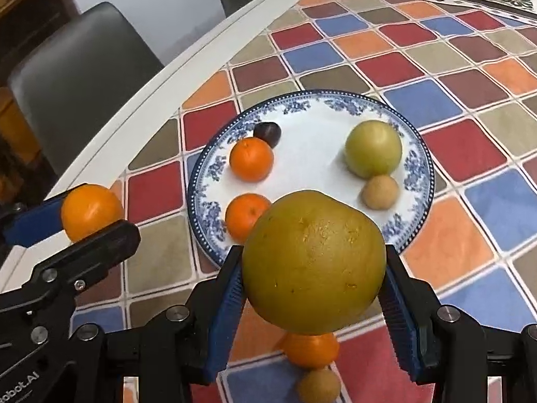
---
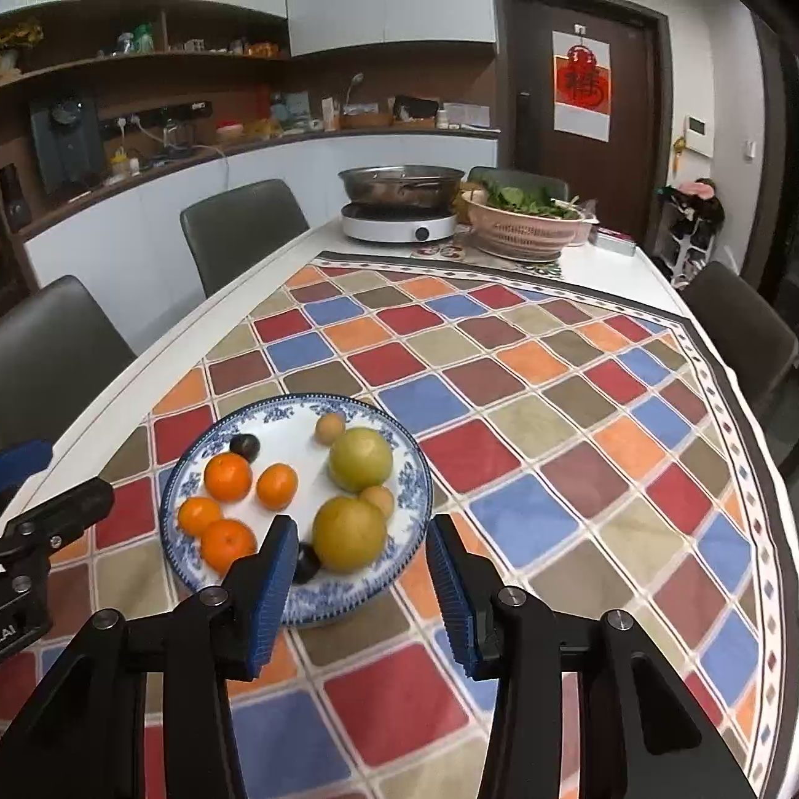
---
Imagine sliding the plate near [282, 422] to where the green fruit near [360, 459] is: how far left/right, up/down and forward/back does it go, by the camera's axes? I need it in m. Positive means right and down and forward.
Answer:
[+0.074, +0.026, -0.079]
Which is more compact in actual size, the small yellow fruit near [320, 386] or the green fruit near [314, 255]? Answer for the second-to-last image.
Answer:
small yellow fruit
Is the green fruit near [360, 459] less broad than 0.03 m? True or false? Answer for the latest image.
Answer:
False
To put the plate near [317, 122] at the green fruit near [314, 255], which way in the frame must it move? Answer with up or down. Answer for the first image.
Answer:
down
